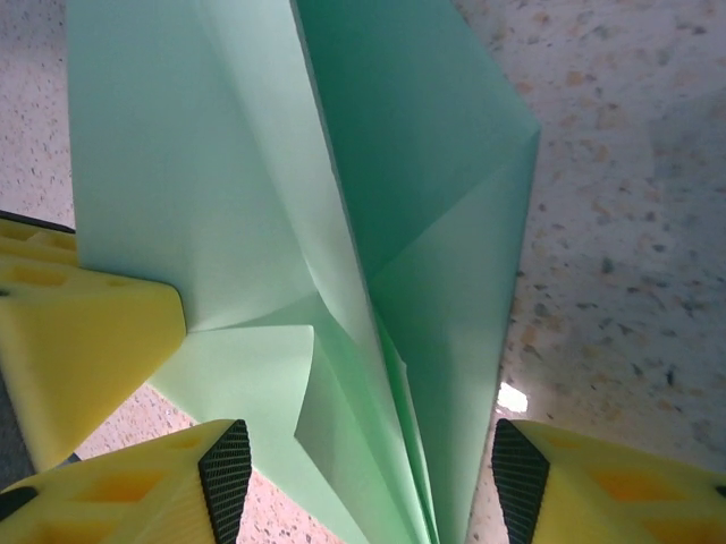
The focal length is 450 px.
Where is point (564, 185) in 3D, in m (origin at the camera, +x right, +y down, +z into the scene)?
(0.039, -0.018, 0.086)

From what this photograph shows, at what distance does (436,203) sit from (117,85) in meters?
0.075

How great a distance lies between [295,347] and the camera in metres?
0.111

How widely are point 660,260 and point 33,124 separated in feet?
0.954

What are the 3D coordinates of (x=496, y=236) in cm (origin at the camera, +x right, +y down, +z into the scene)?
(2.8, -0.9, 9.5)

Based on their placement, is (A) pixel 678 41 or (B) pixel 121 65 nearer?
(A) pixel 678 41

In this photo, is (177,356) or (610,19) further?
(177,356)

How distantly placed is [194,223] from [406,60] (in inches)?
2.37

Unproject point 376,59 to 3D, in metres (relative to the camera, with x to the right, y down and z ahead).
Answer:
(0.003, -0.048, 0.098)

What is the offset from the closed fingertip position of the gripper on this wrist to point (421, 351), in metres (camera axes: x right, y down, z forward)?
(0.012, -0.016, 0.015)

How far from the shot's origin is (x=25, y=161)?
0.834 ft

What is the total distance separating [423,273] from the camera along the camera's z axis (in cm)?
10.4

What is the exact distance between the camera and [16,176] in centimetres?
26.8

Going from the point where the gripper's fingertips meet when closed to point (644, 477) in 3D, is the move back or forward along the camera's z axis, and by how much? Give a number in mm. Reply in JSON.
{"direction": "back", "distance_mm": 27}

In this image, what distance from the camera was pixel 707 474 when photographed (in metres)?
0.065

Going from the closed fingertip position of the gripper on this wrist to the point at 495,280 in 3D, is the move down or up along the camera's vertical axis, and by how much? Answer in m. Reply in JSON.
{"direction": "up", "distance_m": 0.034}

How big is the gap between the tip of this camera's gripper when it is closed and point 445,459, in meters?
0.029

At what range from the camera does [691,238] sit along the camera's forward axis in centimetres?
7.6

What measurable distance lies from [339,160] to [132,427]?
0.684 ft

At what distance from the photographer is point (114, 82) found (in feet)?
0.319

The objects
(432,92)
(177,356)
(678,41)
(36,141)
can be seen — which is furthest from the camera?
(36,141)

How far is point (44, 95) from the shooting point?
220 mm

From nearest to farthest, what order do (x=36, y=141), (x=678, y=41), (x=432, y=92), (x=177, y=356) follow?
(x=678, y=41) → (x=432, y=92) → (x=177, y=356) → (x=36, y=141)

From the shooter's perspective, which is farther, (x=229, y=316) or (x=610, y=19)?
(x=229, y=316)

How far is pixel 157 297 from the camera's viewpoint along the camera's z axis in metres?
0.099

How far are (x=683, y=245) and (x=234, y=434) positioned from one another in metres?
0.088
